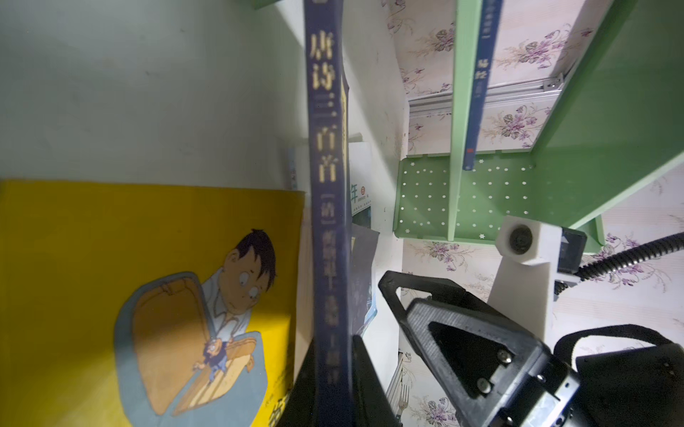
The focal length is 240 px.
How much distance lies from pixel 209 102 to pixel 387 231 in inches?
16.71

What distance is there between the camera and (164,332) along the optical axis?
0.314ft

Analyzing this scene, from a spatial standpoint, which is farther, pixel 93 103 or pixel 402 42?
pixel 402 42

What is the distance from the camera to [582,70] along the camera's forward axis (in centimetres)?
32.2

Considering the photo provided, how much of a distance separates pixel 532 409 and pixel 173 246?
8.56 inches

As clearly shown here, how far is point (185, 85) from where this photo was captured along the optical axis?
0.112 meters

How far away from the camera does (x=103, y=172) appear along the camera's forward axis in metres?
0.087

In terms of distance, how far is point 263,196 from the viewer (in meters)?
0.141

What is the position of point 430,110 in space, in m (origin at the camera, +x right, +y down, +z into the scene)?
(0.294, -0.297, 0.757)

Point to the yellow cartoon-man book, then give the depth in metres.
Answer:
[148,277], 0.090 metres

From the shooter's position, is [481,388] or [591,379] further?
[591,379]

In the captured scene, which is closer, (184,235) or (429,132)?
(184,235)

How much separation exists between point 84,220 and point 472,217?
57.2 cm

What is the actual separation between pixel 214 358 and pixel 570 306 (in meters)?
0.831

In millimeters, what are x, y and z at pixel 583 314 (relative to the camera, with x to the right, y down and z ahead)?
(614, 241, 597)

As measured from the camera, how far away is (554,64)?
59.0cm

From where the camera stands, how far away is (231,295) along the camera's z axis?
0.409ft

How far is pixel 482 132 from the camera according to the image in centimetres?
71.8
